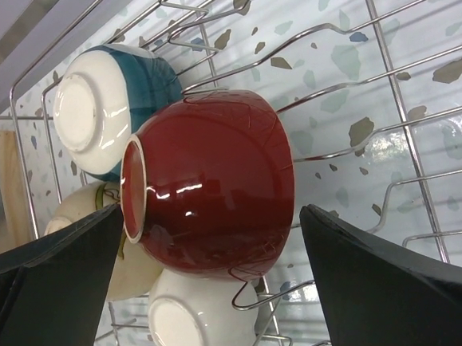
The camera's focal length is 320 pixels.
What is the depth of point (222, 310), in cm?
20.9
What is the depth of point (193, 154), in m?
0.143
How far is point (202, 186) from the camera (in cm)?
14.0
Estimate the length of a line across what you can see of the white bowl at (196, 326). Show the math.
Actual size ≈ 7.8 cm
Opposite edges: (148, 313), (253, 323)
Apparent size = √((253 - 148)² + (323 - 313)²) = 105 px
